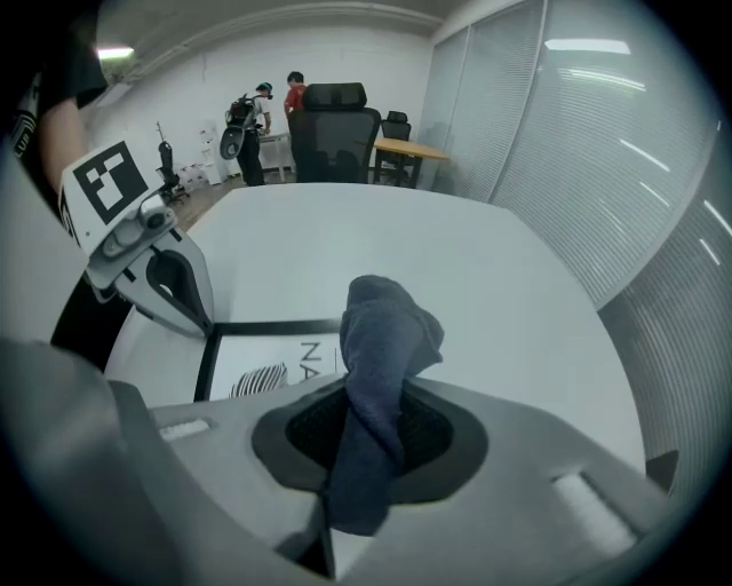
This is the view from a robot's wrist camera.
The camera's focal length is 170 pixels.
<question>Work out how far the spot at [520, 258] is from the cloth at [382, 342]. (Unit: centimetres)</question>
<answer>41</answer>
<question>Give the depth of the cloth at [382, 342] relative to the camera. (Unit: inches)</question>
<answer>4</answer>
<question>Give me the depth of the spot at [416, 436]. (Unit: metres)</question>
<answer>0.07</answer>
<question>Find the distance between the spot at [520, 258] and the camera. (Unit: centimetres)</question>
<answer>31</answer>
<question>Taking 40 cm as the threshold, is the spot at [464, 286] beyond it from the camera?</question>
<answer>No.</answer>
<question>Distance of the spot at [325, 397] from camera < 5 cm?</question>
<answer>No.</answer>
